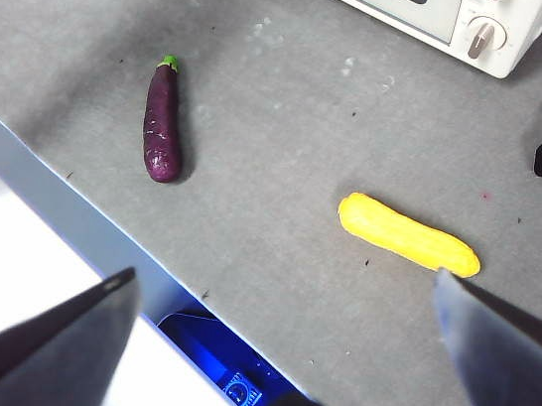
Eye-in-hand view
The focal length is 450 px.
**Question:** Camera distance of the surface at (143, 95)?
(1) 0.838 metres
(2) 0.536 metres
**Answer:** 2

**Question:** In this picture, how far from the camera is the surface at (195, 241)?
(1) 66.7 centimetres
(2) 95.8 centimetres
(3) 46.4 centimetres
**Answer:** 3

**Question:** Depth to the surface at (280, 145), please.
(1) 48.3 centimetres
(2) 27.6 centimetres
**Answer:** 1

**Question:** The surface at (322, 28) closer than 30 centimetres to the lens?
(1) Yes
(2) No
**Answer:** 2

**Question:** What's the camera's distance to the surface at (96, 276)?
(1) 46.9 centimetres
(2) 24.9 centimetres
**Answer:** 1

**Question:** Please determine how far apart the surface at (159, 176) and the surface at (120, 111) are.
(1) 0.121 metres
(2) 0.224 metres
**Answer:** 1

